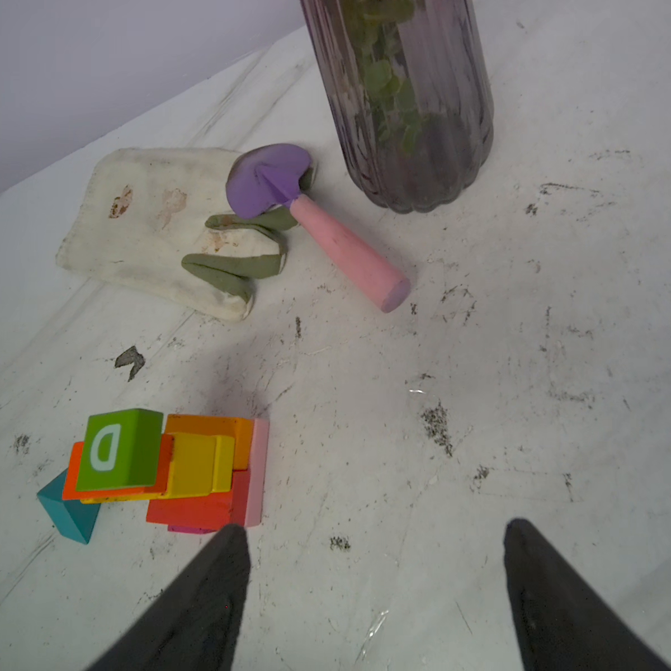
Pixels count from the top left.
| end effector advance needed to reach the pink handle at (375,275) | 16.0 cm |
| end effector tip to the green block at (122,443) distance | 12.4 cm |
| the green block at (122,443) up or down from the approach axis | down |
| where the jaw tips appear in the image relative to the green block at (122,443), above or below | below |
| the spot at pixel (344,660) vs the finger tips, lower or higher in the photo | lower |
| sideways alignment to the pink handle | 0.5 cm right |
